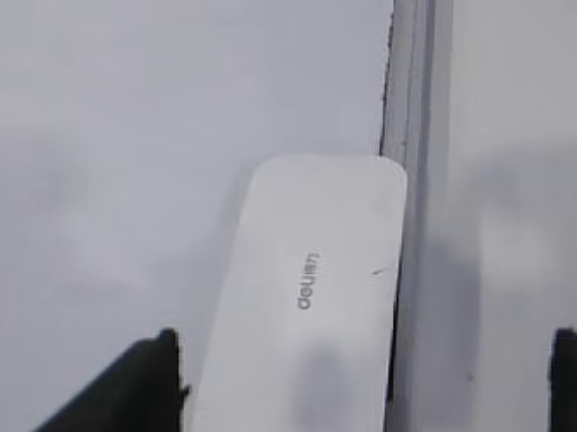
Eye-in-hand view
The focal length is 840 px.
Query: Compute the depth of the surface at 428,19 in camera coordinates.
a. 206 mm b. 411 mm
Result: b
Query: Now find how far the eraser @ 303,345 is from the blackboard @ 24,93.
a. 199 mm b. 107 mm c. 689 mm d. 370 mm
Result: a
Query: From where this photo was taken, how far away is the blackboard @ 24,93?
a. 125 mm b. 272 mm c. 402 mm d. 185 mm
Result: c
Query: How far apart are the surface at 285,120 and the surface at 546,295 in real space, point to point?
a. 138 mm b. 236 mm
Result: a
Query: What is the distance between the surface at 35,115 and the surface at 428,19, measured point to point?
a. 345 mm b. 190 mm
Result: b
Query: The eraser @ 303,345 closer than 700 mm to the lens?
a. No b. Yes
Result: b
